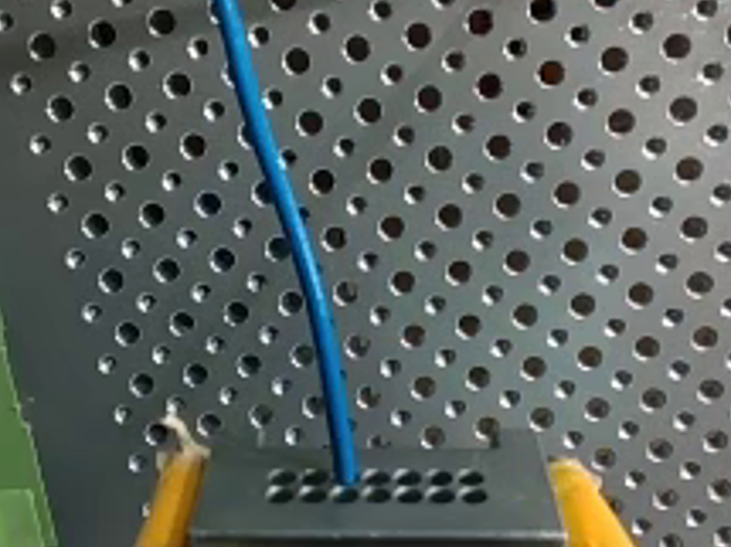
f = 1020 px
Depth to the spot at pixel x=382, y=113, please. Give it in meters. Answer: approx. 0.34m
Distance of the spot at pixel x=45, y=202 relative to the spot at pixel x=640, y=32, in meters? Answer: approx. 0.21m
At what distance from the camera does the spot at pixel x=640, y=32 appear, in meters? Answer: approx. 0.33m
please estimate depth for the spot at pixel x=695, y=39
Give it in meters. Answer: approx. 0.33m
What is the distance between the camera and the spot at pixel x=416, y=334, in meters? Answer: approx. 0.37m
